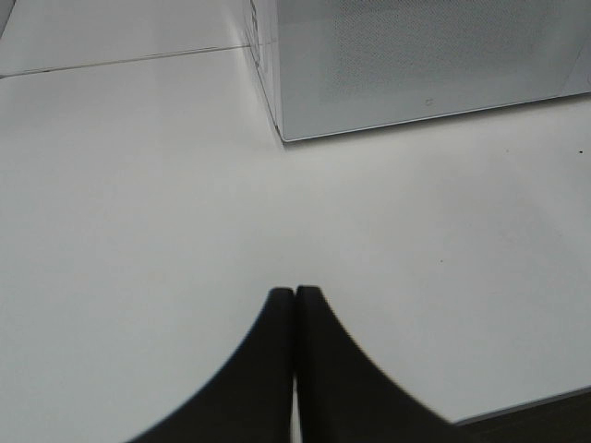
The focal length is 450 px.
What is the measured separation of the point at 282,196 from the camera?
48.8cm

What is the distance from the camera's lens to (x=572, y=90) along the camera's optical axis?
56.3 centimetres

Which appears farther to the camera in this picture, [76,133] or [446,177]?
[76,133]

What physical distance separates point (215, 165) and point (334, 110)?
149 mm

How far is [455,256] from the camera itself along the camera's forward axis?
0.428m

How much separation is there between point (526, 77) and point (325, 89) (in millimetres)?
242

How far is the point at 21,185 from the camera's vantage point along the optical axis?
513 mm

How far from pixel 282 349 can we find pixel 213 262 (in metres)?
0.356

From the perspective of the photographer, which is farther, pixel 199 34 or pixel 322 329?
pixel 199 34

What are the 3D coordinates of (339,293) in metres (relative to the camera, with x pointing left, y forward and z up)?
(-0.041, 0.405, -0.082)

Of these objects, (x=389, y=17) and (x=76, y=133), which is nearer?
(x=389, y=17)

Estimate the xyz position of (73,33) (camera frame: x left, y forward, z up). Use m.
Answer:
(0.359, 0.751, 0.274)

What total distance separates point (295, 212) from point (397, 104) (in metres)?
0.174

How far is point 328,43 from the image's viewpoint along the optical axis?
44.5cm

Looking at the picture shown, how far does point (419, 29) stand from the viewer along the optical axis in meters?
0.455

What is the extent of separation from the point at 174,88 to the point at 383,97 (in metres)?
0.296

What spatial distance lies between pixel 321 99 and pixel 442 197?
0.540 feet

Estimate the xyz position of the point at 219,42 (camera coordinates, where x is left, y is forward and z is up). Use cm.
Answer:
(11.6, 71.5, 24.8)

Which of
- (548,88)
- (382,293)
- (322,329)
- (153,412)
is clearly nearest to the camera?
(322,329)

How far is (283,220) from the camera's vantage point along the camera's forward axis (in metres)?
0.465

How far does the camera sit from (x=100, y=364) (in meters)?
0.370

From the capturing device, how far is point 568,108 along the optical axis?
0.570m

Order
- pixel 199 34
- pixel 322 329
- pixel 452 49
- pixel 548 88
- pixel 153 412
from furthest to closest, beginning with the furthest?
1. pixel 199 34
2. pixel 548 88
3. pixel 452 49
4. pixel 153 412
5. pixel 322 329
